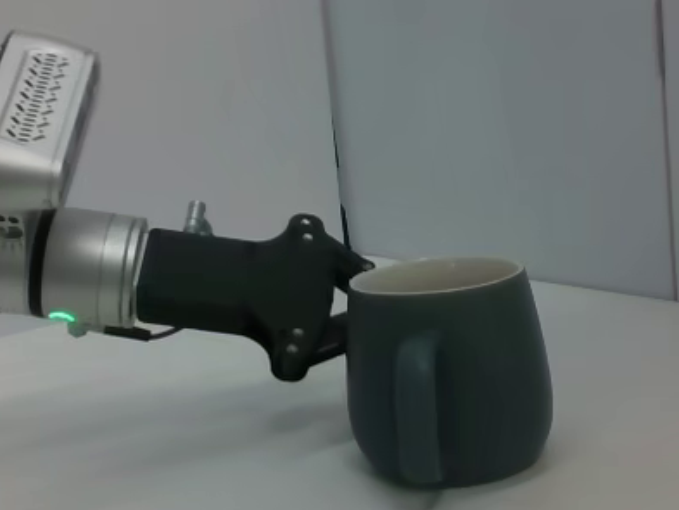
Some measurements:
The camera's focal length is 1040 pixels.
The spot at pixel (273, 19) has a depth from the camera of 1008 millimeters.
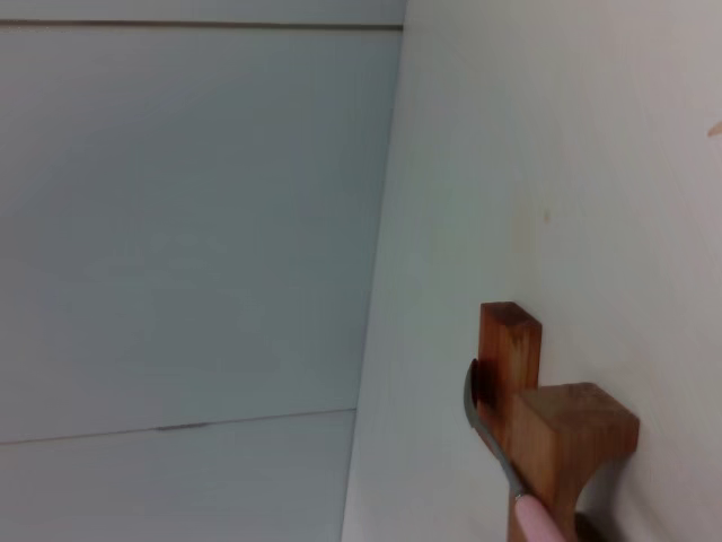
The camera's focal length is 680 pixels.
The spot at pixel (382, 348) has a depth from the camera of 595 millimeters.
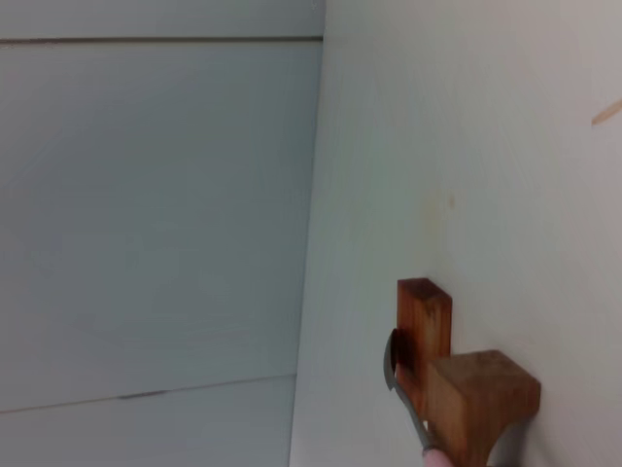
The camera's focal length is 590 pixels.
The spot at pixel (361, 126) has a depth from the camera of 397 millimeters.
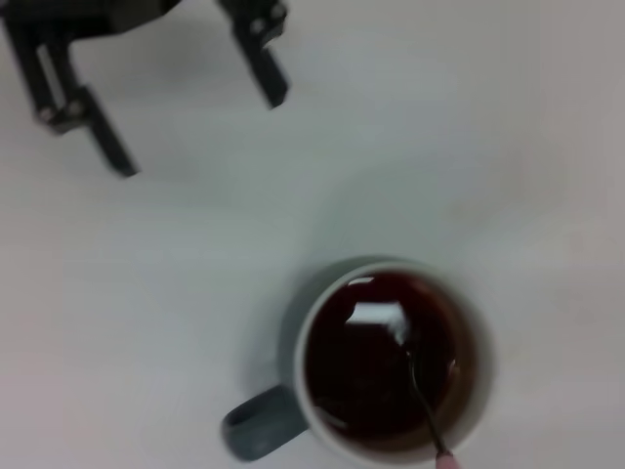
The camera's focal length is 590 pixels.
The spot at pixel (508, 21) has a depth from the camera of 341 millimeters.
